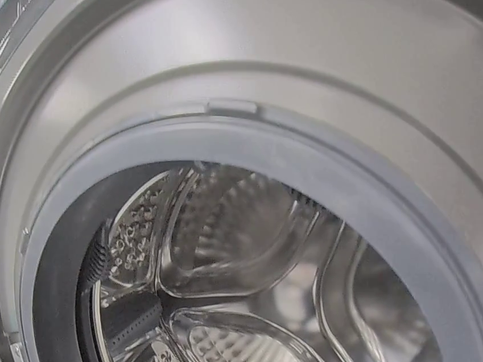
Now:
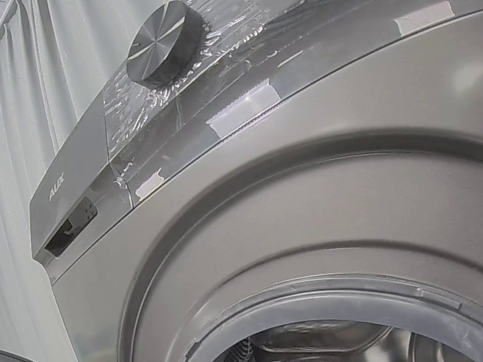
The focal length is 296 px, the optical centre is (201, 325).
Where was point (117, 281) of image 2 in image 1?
out of view
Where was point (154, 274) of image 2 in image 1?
[1, 168]
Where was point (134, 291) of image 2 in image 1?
out of view
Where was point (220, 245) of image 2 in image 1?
[47, 119]
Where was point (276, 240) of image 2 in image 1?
[89, 98]
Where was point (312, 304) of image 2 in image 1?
[111, 155]
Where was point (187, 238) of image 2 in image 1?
[23, 120]
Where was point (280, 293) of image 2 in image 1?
[86, 152]
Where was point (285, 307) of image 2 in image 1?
[89, 166]
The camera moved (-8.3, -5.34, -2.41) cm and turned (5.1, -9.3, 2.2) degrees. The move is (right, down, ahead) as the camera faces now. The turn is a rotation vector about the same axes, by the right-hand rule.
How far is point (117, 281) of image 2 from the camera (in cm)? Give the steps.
In image 1: out of view, so can't triangulate
Estimated depth ≈ 25.5 cm
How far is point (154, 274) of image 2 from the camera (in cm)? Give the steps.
In image 1: (1, 168)
Lens distortion: too large to triangulate
Estimated depth ≈ 23.2 cm
